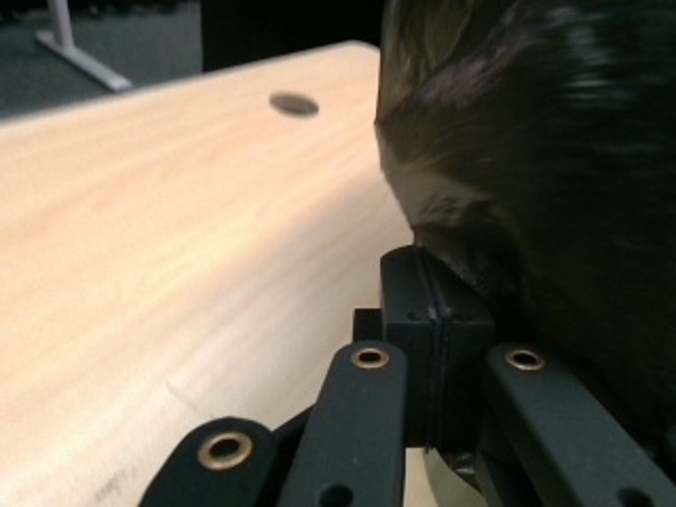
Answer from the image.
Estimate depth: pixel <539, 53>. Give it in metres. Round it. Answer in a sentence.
From where the picture was taken, pixel <539, 53> is about 0.06 metres away.
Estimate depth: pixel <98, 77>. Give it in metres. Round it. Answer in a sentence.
From where the picture was taken, pixel <98, 77> is about 1.71 metres away.
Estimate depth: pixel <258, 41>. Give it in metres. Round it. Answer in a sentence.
From where the picture was taken, pixel <258, 41> is about 1.61 metres away.
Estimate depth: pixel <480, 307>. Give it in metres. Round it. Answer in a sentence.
From where the picture was taken, pixel <480, 307> is about 0.08 metres away.
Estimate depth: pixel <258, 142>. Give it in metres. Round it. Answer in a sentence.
From where the picture was taken, pixel <258, 142> is about 0.39 metres away.
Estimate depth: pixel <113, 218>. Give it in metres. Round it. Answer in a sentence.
From where the picture was taken, pixel <113, 218> is about 0.29 metres away.
